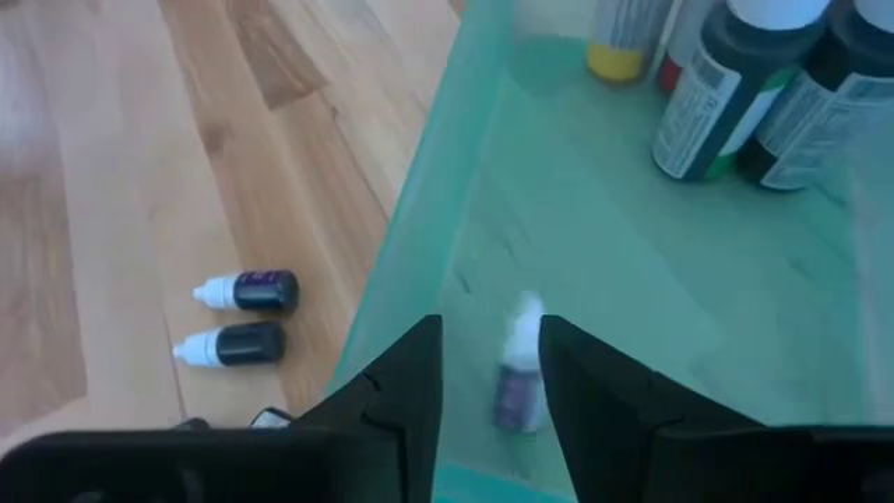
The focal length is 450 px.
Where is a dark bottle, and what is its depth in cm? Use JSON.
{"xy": [256, 291], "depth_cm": 20.2}
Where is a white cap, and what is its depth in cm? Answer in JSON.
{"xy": [771, 20], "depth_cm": 13.6}
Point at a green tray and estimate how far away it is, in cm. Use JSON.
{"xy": [721, 274], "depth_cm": 19.3}
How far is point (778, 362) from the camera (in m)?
0.175
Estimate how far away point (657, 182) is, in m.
0.215
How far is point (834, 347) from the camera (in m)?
0.175
